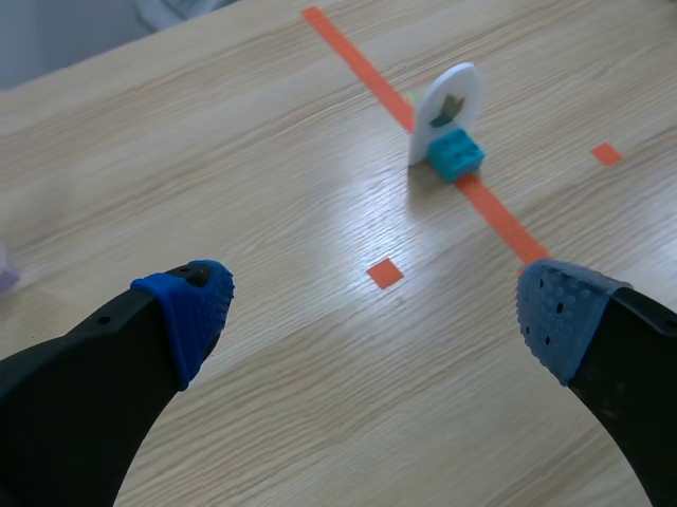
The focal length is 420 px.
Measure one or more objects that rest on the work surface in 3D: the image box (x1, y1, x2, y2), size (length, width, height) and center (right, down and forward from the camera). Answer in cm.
- white arched board: [408, 62, 484, 166]; [5.9, 1.3, 8.3]; [8.2, -10.2, 31.9] cm
- teal toy block: [427, 129, 486, 183]; [3.3, 3.2, 2.3]; [9.5, -7.7, 33.9] cm

